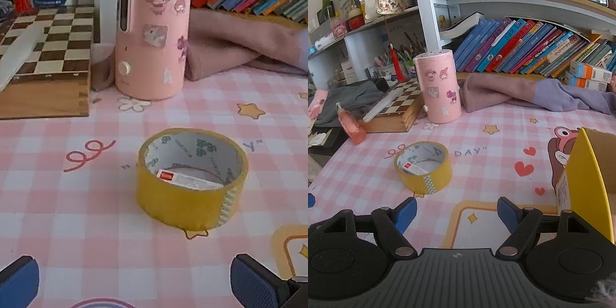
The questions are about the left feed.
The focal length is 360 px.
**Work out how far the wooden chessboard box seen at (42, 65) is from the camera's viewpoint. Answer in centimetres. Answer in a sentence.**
In this image, the depth of the wooden chessboard box seen at (42, 65) is roughly 38.8 centimetres.

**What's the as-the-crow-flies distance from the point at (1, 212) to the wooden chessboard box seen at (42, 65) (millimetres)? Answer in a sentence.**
The 3D distance between the point at (1, 212) and the wooden chessboard box seen at (42, 65) comes to 181 millimetres.

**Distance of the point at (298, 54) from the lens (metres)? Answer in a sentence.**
From where the picture was taken, the point at (298, 54) is about 0.497 metres away.

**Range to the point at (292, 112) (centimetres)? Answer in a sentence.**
Relative to the camera, the point at (292, 112) sits at a depth of 43.7 centimetres.

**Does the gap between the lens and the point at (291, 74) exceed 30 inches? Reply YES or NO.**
NO

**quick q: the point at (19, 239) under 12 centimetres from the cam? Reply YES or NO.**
NO

